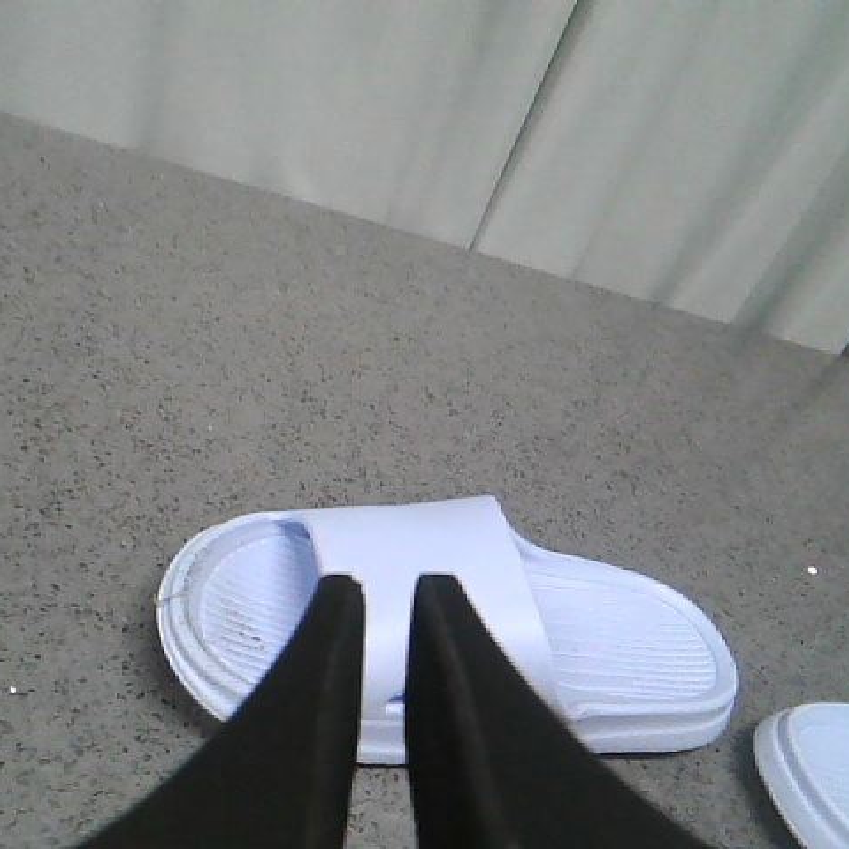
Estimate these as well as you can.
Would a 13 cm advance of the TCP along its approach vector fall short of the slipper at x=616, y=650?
Yes.
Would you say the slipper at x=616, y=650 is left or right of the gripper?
right
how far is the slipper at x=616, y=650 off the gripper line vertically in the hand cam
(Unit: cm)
down 14.7
